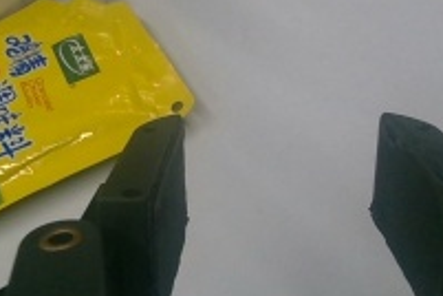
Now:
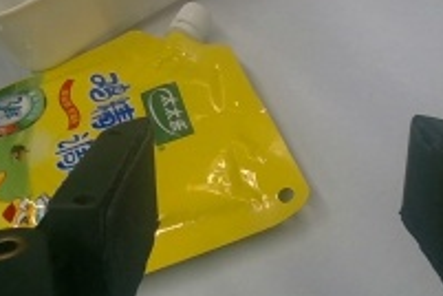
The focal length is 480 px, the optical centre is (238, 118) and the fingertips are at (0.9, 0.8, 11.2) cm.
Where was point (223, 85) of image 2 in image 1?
[123, 34]
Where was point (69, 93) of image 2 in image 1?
out of view
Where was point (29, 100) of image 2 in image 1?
out of view
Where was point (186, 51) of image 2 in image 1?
[89, 10]
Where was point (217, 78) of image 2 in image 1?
[117, 29]
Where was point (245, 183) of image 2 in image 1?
[143, 101]
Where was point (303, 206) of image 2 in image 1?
[189, 112]
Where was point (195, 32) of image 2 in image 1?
out of view
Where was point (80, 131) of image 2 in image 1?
out of view
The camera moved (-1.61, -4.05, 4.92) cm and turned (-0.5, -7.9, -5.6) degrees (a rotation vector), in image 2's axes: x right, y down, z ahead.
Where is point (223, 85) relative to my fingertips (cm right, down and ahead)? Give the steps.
Match in image 1: (123, 34)
Lens distortion: small
With the camera's turn undone = (123, 34) rotated by (0.5, 7.9, 5.6) degrees = (200, 24)
Parallax in y = 24 - 85 = -61 px
Pixels from centre = 24 - 118 = -94 px
Depth = (focal length * move down - pixels from centre * move ahead) / parallax = (480 * (-4.05) - (-94) * 4.92) / (-61) = (-1944 - (-462.48)) / (-61) = -1481.52 / (-61) = 24.3 cm
Right of the camera = (x - centre x) * depth / focal length = (223 - 238) * 24.3 / 480 = -0.8 cm
Down from the camera = (y - centre y) * depth / focal length = (85 - 118) * 24.3 / 480 = -1.7 cm
From the fingertips = (right, down, depth) - fingertips = (-0.8, -1.7, 24.3) - (0.9, 0.8, 11.2) = (-1.7, -2.5, 13.1) cm
Is that point where the fingertips would close? no
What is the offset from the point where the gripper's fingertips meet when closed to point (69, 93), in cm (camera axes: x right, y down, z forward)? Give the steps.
Match in image 1: out of view, so can't triangulate
Depth: about 25.3 cm
Right of the camera = (x - centre x) * depth / focal length = (69 - 238) * 25.3 / 480 = -8.9 cm
Down from the camera = (y - centre y) * depth / focal length = (93 - 118) * 25.3 / 480 = -1.3 cm
From the fingertips = (right, down, depth) - fingertips = (-8.9, -1.3, 25.3) - (0.9, 0.8, 11.2) = (-9.8, -2.1, 14.1) cm
Is that point where the fingertips would close? no
